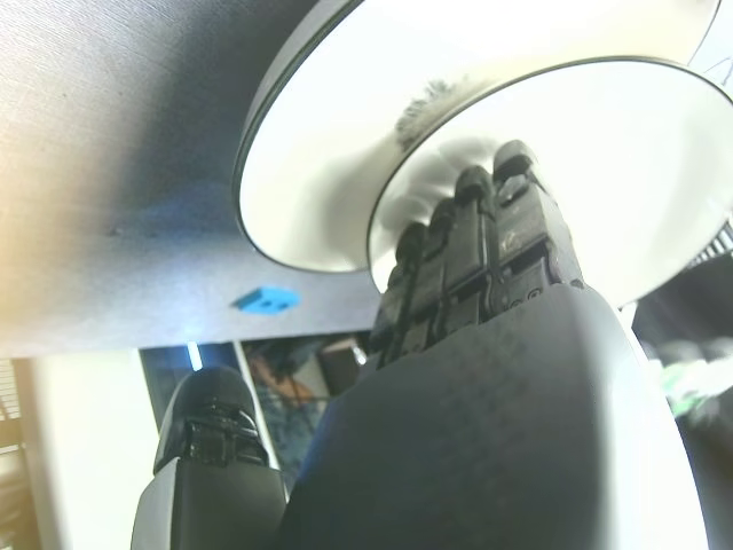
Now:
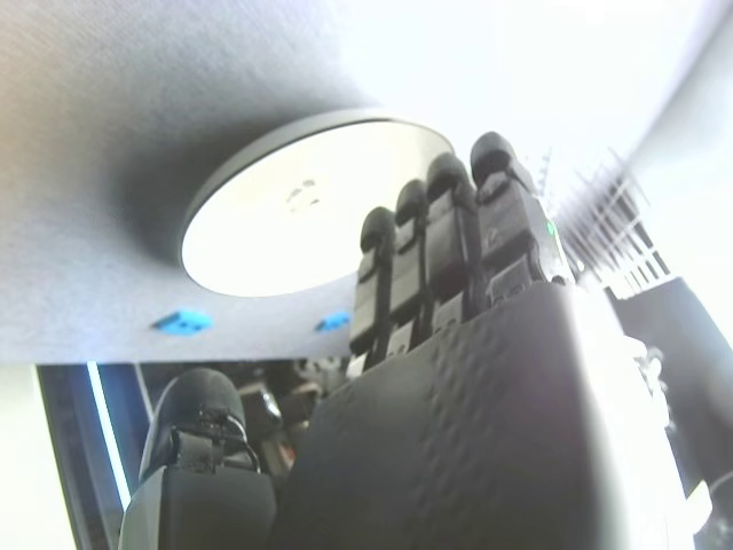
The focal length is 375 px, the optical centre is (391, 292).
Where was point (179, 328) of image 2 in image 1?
[262, 307]
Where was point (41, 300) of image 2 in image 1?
[83, 286]
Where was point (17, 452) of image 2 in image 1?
[121, 423]
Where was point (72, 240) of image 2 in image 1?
[89, 203]
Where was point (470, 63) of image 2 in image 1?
out of view
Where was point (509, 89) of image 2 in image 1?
out of view
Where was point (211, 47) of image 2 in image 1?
out of view
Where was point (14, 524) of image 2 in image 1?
[120, 495]
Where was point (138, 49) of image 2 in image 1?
out of view
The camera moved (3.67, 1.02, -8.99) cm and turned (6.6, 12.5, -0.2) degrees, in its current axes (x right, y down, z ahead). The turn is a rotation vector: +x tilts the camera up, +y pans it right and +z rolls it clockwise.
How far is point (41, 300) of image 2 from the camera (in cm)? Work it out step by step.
Match in image 1: (83, 286)
Lens distortion: small
Without the rotation = (83, 286) rotated by (-6.6, -12.5, 0.2) degrees = (-90, 332)
Shift in x = -90 - 41 = -131 px
Pixels from centre = -90 - 391 = -481 px
Depth = (focal length * move right - pixels from centre * move ahead) / shift = (375 * 3.67 - (-481) * (-8.99)) / (-131) = (1376.25 - 4324.19) / (-131) = -2947.94 / (-131) = 22.5 cm
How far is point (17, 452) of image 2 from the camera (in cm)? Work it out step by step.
Match in image 1: (121, 423)
Lens distortion: too large to triangulate
Depth by eye ~ 43.0 cm
